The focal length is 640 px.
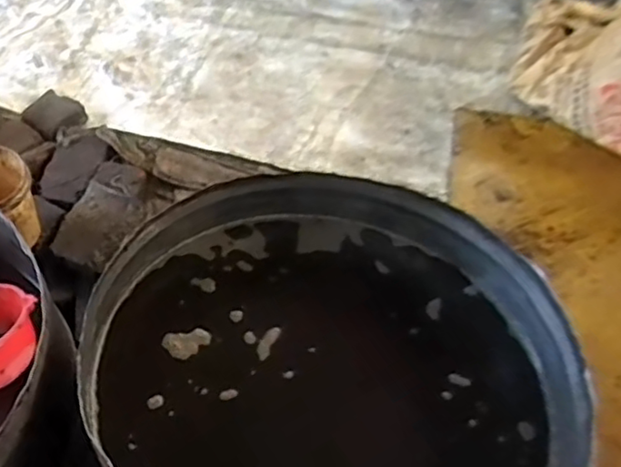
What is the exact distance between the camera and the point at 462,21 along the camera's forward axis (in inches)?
70.79

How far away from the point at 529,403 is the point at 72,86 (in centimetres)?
121.6

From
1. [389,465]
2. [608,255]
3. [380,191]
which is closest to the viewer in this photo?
[389,465]

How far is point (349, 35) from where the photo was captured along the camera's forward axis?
172.1cm

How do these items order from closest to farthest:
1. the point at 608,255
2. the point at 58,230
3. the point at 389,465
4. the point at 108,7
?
1. the point at 389,465
2. the point at 58,230
3. the point at 608,255
4. the point at 108,7

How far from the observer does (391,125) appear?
4.980 feet

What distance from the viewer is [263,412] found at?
30.67 inches

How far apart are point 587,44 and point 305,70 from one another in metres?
0.589

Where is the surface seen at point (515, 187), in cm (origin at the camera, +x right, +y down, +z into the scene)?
(39.2, -8.7, 140.9)

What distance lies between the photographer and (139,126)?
1428mm

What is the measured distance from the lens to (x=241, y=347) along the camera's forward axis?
821mm

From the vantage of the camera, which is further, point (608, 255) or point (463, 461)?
point (608, 255)

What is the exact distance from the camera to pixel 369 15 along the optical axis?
1.733 meters

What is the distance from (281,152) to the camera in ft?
4.741

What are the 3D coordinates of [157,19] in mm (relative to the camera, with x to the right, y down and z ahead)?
(-415, -573, 1717)

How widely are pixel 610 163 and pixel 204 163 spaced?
82.1cm

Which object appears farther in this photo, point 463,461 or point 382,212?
point 382,212

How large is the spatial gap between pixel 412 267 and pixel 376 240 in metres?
0.062

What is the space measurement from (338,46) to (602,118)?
0.610m

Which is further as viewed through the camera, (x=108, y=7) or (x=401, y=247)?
(x=108, y=7)

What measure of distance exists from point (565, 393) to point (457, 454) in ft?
0.438

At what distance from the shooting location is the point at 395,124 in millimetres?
1517

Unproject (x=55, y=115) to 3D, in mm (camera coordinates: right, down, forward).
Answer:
(-566, -266, 1363)
